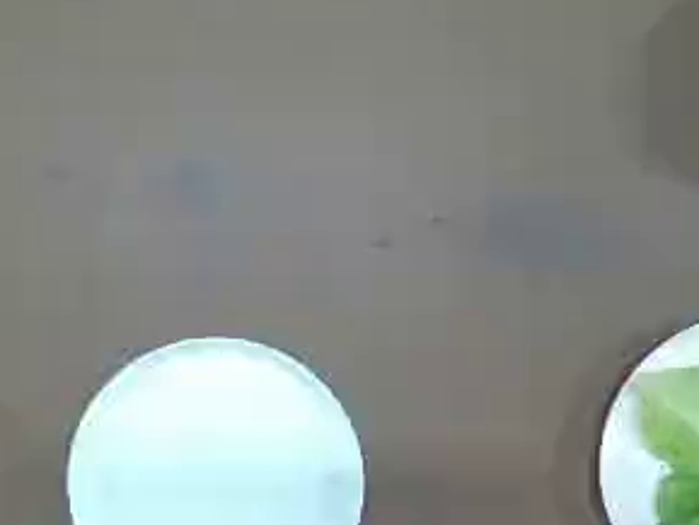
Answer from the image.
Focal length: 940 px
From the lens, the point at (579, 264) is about 61 centimeters away.
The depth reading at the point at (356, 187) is 60 centimeters.
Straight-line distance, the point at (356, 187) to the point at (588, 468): 23 centimeters.
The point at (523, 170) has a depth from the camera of 61 centimeters.
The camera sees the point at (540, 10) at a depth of 62 centimeters.
